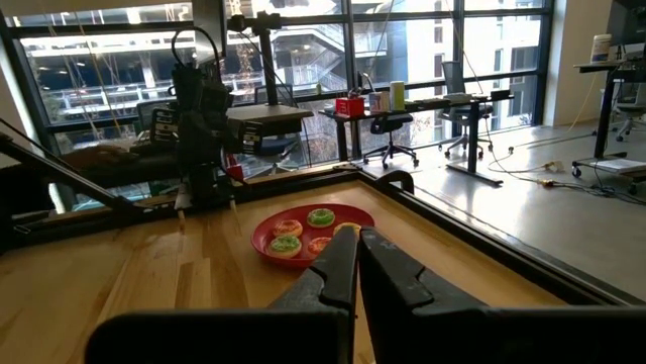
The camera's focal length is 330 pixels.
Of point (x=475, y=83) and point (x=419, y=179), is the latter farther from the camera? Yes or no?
No.

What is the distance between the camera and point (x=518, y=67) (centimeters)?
397

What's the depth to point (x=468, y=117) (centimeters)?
285

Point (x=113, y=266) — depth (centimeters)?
51

